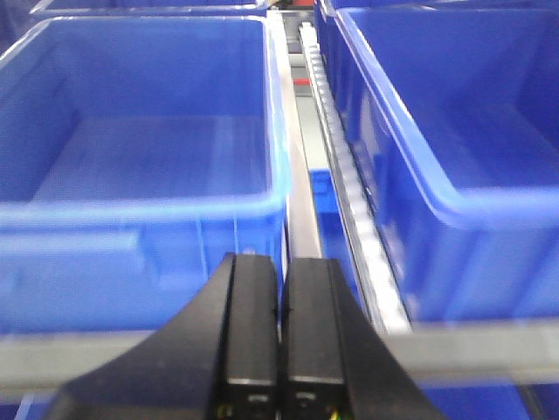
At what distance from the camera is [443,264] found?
359 mm

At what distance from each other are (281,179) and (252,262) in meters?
0.212

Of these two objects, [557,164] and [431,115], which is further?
[431,115]

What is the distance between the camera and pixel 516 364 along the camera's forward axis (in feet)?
1.246

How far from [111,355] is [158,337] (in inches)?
13.17

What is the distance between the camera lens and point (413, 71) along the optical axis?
0.720 meters

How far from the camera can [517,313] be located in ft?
1.343

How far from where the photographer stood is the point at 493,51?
70.8 centimetres

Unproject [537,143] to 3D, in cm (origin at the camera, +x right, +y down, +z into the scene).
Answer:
(40.9, -7.2, 66.2)

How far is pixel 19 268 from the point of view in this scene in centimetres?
32.6

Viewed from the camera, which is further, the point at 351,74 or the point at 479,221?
the point at 351,74

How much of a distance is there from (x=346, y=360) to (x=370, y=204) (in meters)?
0.495

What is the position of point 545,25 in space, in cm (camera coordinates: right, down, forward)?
(42.9, -25.5, 67.2)

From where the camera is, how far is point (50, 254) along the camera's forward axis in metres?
0.316

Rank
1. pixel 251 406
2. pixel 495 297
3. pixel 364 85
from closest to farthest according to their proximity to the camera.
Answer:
1. pixel 251 406
2. pixel 495 297
3. pixel 364 85

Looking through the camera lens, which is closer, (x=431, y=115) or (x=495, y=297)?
(x=495, y=297)

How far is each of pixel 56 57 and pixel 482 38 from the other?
644 millimetres

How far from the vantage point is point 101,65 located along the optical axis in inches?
25.14

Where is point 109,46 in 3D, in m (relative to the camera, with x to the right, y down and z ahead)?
(-0.228, -0.206, 0.623)

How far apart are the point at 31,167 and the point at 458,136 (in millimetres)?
615

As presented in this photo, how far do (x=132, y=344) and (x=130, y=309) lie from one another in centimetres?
3.5

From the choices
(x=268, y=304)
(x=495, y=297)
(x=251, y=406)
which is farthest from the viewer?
(x=495, y=297)

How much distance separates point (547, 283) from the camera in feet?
1.249
